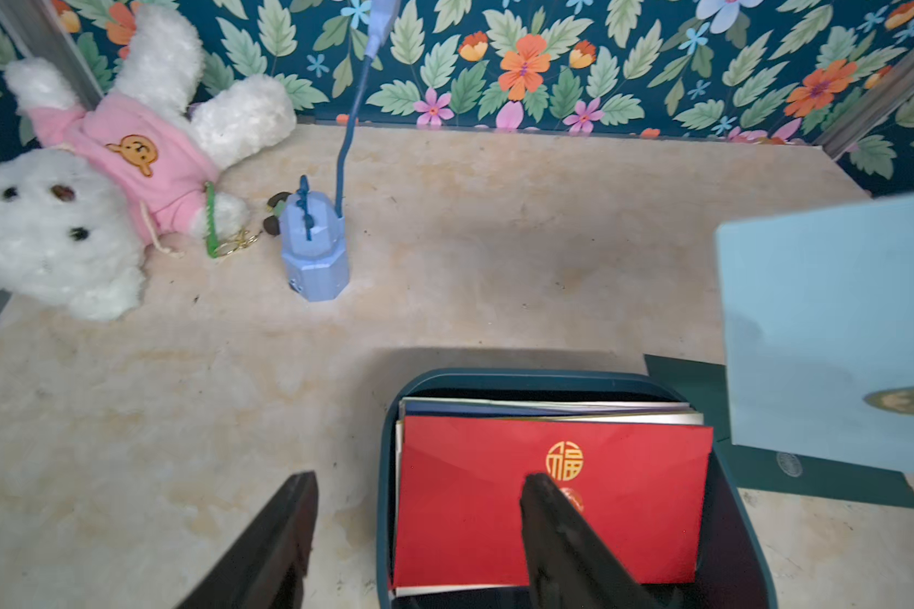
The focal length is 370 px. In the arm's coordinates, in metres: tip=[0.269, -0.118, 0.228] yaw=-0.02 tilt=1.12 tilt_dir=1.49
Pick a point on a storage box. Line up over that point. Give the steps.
Storage box: at (734, 583)
Going straight down, the gripper lands at: (395, 539)
Gap right in the image: about 0.200 m
Gap up in the image: about -0.020 m
Image right, in the arm's axes = (cos(yaw), sin(yaw)) = (cos(-0.02), sin(-0.02)) = (1.000, -0.020)
Image up, in the arm's axes = (-sin(yaw), cos(yaw)) = (0.020, 1.000)
Move = gap right * image right + gap up * image up = 0.200 * (1.000, -0.020) + (-0.020) * (0.020, 1.000) = (0.200, -0.024) m
Target = tip + move = (0.269, -0.118) + (0.200, -0.024) = (0.469, -0.142) m
Length of the move = sqrt(0.200^2 + (-0.024)^2) = 0.201 m
Lined up already (within 0.02 m)? 0.201 >= 0.02, so no
